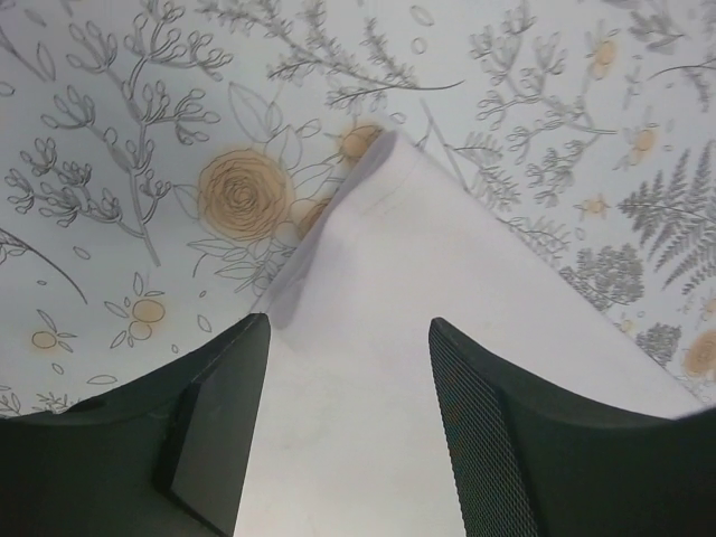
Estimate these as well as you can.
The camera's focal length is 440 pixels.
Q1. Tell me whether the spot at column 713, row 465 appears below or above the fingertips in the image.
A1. below

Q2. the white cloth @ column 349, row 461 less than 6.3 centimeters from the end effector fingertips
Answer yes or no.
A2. no

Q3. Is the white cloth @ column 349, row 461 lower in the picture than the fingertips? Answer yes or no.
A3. yes

